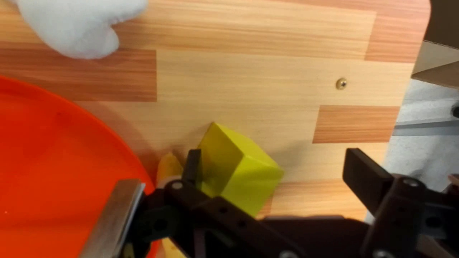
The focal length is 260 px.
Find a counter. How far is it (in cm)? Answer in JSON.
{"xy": [236, 78], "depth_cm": 16.7}
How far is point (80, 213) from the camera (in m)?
0.180
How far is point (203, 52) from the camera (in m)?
0.157
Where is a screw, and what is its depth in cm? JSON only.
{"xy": [340, 84], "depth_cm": 18.2}
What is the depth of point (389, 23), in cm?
17.2
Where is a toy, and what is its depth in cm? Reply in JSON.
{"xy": [247, 171], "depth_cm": 13.9}
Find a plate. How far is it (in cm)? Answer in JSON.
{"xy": [61, 150], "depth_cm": 16.1}
